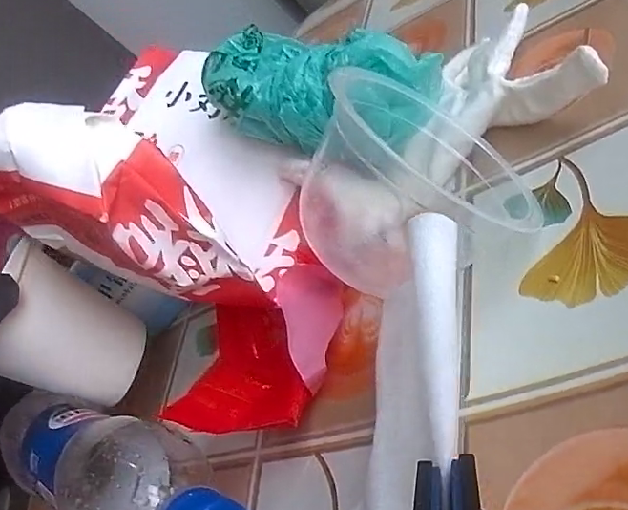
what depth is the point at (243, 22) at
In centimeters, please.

100.2 centimeters.

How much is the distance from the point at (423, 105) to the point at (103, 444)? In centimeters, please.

19.2 centimeters.

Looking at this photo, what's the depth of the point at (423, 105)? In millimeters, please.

232 millimeters.

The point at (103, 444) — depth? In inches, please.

9.0 inches.

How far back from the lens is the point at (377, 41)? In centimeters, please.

22.7 centimeters.

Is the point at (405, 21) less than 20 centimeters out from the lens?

Nope.

